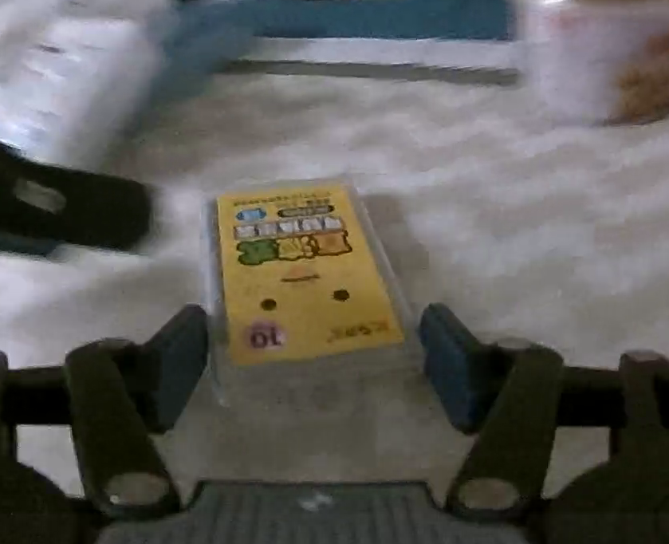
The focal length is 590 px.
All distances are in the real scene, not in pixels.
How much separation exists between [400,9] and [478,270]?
0.841 ft

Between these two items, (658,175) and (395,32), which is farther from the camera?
(395,32)

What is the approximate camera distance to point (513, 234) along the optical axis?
18.4 cm

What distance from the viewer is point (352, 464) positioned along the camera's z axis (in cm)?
13.7

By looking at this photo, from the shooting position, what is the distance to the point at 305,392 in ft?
0.446

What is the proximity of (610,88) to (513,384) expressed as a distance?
175 millimetres

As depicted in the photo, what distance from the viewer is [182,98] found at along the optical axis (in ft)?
1.006

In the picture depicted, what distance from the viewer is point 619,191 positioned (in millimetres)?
189

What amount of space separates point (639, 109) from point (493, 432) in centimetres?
19.6

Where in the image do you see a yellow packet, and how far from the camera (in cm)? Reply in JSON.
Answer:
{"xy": [308, 271], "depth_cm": 14.9}

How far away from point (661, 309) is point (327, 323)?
9.5 centimetres

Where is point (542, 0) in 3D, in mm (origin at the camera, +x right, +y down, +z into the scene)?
(84, -104, 206)

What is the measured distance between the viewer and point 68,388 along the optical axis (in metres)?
0.082

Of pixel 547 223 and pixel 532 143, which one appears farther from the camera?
pixel 532 143

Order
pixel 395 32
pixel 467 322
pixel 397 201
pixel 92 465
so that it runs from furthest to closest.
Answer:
pixel 395 32 > pixel 397 201 > pixel 467 322 > pixel 92 465

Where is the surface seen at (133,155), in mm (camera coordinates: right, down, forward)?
(-95, -54, 266)

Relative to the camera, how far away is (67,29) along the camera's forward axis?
0.818 ft

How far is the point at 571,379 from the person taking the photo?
88 mm
